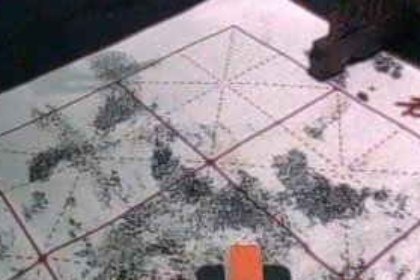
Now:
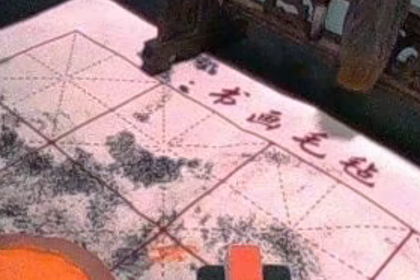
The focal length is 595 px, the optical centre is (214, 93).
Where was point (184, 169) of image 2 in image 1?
[370, 202]
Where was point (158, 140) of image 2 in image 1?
[336, 163]
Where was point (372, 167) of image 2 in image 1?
out of view
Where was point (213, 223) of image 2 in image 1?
[412, 279]
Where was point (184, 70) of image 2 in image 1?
[361, 72]
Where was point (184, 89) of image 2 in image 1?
[363, 97]
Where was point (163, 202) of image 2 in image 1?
[346, 246]
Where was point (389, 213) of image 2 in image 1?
out of view
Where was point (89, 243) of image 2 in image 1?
out of view
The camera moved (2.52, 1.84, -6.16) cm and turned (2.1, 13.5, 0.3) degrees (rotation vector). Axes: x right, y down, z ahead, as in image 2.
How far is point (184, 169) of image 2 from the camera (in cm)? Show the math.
In image 1: (370, 202)
Lens distortion: small
Without the rotation = (370, 202) rotated by (-2.1, -13.5, -0.3) degrees = (228, 220)
Shift in y = 220 - 169 = 51 px
Pixels from centre = 220 - 93 = 127 px
Depth = (focal length * move down - pixels from centre * move ahead) / shift = (595 * 1.84 - 127 * (-6.16)) / 51 = (1094.8 - (-782.32)) / 51 = 1877.12 / 51 = 36.8 cm
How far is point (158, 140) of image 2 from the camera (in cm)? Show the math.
In image 1: (336, 163)
Lens distortion: small
Without the rotation = (336, 163) rotated by (-2.1, -13.5, -0.3) degrees = (195, 183)
Shift in y = 183 - 140 = 43 px
Pixels from centre = 183 - 93 = 90 px
Depth = (focal length * move down - pixels from centre * move ahead) / shift = (595 * 1.84 - 90 * (-6.16)) / 43 = (1094.8 - (-554.4)) / 43 = 1649.2 / 43 = 38.4 cm
